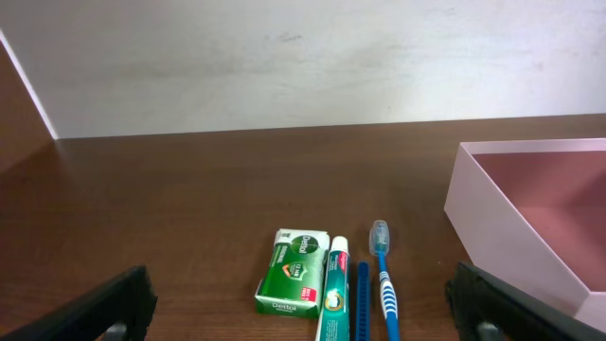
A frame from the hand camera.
Looking down the gripper's axis, how far ahead of the tips is the toothpaste tube seen at x=333, y=325, in m? No need to be exact. Format: JSON
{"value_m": 0.10}

How big a vertical shift, in the gripper frame, aims the gripper at the toothpaste tube seen at x=333, y=325, in m? No need to be exact. Format: JSON Count down as positive.
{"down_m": 0.15}

Question for the scene: gripper goes 0.4 m ahead in its facing direction — is the blue-and-white plastic toothbrush seen at x=380, y=232 still beyond it? Format: JSON
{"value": false}

How far ahead of the fingertips, along the gripper's axis, is the green Dettol soap box seen at x=291, y=285, in m? No need to be exact. Format: JSON
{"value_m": 0.13}

Measure the sideways offset of the green Dettol soap box seen at x=291, y=285 from the jaws. (in m) No need to be exact. Format: JSON Count right as positive.
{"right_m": -0.01}

